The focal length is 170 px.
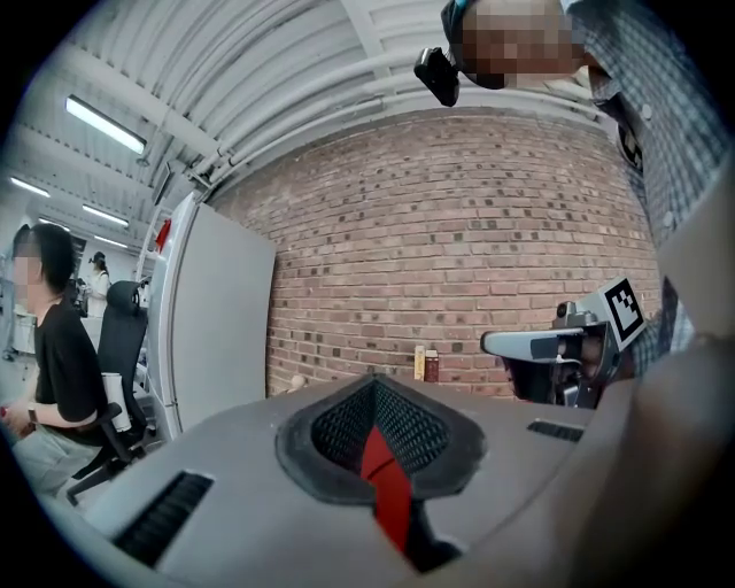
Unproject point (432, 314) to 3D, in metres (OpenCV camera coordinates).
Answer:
(0.255, 0.090, 0.679)

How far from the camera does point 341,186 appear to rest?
3.119ft

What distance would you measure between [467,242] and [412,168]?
52.1 cm

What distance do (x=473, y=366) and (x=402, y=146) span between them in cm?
123.1

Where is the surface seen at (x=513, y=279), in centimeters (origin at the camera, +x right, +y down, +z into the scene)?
(58.9, -5.0, 58.9)

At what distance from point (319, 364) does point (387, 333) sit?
1.248ft

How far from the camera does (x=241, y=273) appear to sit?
2.404 ft

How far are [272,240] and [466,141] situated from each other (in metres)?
1.37

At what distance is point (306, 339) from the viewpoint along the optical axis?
2.811 ft

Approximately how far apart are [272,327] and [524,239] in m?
1.37

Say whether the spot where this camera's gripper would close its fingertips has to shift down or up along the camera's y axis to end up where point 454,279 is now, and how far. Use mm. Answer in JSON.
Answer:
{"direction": "up", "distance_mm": 104}

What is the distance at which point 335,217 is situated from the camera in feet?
3.02

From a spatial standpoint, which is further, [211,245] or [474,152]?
[474,152]

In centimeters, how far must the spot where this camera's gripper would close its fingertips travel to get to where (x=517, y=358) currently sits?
13.4

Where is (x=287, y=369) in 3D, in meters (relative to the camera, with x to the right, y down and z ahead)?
(-0.455, 0.431, 0.869)

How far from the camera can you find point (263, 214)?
3.864 feet

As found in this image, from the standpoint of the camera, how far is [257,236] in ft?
2.66

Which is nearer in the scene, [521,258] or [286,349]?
[521,258]

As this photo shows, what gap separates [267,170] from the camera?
4.356 feet

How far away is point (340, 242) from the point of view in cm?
88.1

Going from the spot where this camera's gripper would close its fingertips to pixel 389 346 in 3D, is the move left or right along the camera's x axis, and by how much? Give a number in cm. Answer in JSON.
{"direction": "right", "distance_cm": 7.8}

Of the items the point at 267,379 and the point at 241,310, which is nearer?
the point at 241,310

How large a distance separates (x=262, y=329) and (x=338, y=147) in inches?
52.05

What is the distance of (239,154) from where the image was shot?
1.13m

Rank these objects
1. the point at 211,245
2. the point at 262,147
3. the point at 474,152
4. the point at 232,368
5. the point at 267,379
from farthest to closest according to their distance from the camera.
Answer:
the point at 262,147
the point at 267,379
the point at 474,152
the point at 232,368
the point at 211,245

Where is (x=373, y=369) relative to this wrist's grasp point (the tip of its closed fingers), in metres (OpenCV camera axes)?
(0.011, 0.284, 0.609)

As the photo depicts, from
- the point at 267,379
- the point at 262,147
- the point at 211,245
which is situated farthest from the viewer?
the point at 262,147
